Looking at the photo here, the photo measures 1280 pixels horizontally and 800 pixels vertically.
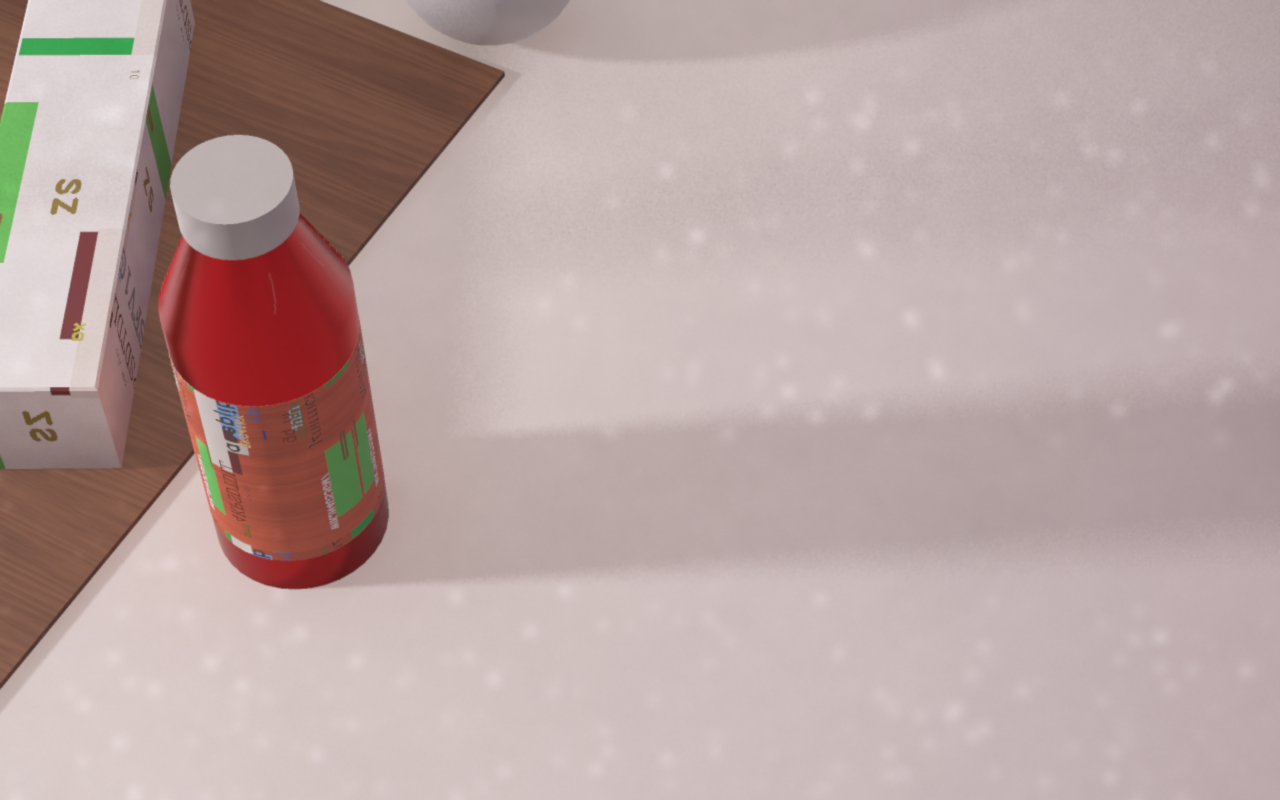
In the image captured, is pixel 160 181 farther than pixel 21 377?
Yes

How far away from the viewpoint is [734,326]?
0.725m

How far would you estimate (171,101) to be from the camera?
0.766 metres

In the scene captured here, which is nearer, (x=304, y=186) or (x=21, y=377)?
(x=21, y=377)

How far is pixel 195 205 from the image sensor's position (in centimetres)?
56.2

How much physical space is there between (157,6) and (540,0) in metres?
0.125

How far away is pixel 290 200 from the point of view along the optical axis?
0.567 meters

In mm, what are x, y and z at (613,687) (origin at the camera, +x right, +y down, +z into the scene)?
(-7, 80, 645)

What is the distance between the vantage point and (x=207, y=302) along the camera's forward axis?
1.900ft

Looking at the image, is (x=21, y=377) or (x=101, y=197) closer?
(x=21, y=377)

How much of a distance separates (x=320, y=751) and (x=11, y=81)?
0.249 metres

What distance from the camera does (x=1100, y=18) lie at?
0.810 meters

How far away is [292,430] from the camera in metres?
0.608

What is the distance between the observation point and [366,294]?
0.734 metres

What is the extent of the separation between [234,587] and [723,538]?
14.2 centimetres

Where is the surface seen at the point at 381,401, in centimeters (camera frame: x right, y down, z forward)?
(-7.9, 0.0, 70.8)

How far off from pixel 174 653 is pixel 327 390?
10.1 cm
